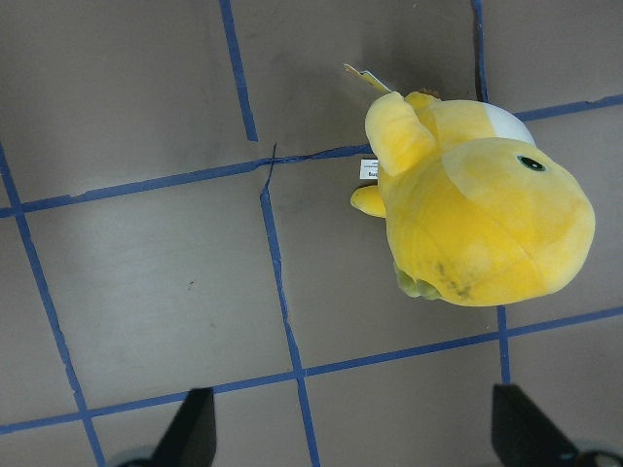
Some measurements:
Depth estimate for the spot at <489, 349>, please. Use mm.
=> 521
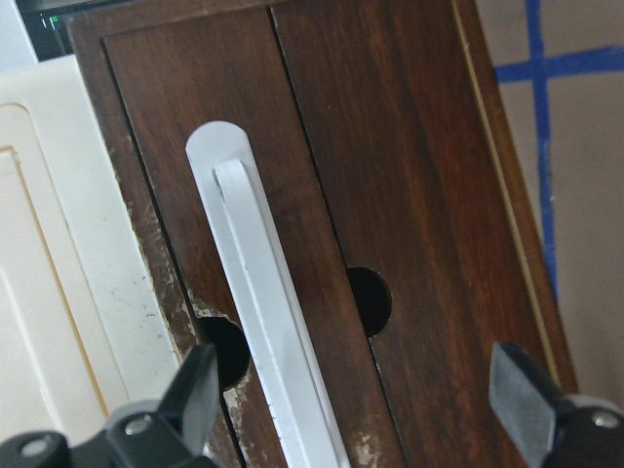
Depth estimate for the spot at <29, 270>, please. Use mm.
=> 214
